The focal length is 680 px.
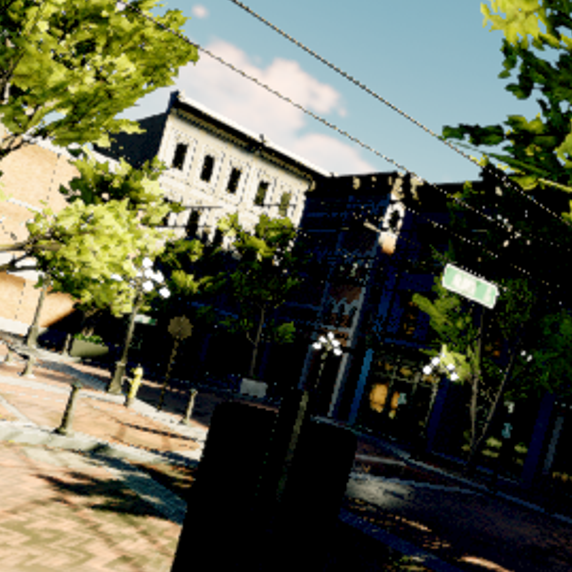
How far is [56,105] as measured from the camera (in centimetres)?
1106

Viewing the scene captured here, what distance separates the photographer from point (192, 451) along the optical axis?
13.4m

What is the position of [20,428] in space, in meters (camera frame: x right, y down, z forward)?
(-3.97, 2.32, 11.22)

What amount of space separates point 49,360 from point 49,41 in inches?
616

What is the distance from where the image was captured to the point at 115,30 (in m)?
11.4

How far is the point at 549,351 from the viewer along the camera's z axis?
1943 centimetres

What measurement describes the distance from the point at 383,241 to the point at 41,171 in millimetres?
15684

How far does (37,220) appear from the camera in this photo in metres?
12.7

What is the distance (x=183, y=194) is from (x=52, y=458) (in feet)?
97.1

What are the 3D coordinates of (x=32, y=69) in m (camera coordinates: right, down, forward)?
(-3.25, -2.77, 10.71)

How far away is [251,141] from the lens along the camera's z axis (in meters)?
40.4

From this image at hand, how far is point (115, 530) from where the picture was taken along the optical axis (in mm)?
7448

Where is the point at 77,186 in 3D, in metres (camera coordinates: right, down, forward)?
(-7.40, -3.36, 28.54)

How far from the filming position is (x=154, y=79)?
1218 cm

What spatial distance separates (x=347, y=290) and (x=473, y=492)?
1709 centimetres

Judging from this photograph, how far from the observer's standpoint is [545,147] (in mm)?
4366
